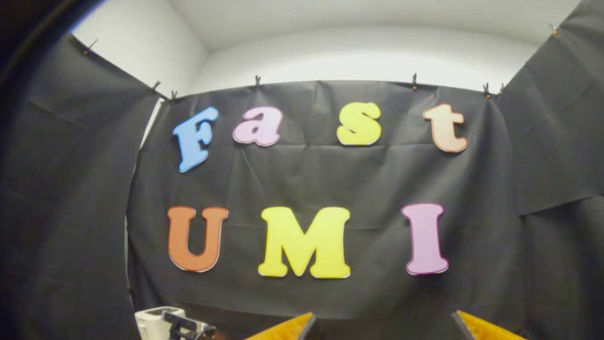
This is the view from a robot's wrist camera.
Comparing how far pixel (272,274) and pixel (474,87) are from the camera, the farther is pixel (474,87).
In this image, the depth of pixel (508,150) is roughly 90.9 cm.
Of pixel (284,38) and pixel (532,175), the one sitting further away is pixel (284,38).
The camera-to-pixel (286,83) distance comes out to 136.2 cm.
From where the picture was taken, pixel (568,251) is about 44.4 cm away.
